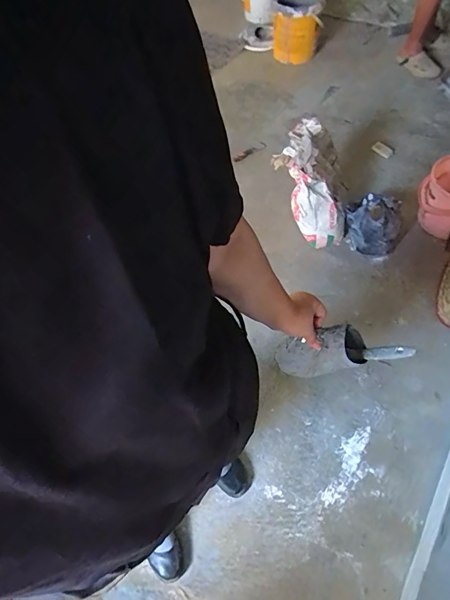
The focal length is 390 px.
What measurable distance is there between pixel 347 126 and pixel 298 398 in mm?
1712

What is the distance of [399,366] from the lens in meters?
1.426

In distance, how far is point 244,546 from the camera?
1.186 metres

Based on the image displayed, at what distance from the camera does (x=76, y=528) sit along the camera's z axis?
0.246 meters

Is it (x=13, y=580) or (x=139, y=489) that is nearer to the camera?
(x=13, y=580)

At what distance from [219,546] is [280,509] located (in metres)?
0.217

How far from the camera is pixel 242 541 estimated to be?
3.913 feet

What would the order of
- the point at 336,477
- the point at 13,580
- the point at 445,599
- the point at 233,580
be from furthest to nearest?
the point at 336,477, the point at 233,580, the point at 445,599, the point at 13,580

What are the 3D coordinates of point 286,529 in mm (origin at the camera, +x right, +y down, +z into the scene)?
(189, 705, 1206)

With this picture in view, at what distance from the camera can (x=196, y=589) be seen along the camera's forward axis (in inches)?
44.77

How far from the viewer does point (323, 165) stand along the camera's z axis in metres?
1.708

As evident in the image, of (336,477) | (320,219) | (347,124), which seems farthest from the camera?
(347,124)

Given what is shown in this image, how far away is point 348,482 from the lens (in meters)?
1.257

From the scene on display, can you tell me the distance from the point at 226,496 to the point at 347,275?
3.282 ft

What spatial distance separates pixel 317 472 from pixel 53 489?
1235mm

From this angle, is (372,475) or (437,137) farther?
(437,137)

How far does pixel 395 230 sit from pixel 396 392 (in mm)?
658

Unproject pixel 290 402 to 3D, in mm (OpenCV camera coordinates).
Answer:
(234, 366, 1398)

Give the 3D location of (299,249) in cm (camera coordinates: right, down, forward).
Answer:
(33.8, -22.9, 177.4)

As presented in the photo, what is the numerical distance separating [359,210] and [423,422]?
865 mm

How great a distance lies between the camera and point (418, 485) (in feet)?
3.976

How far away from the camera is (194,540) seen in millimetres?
1190

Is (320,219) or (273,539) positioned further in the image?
(320,219)
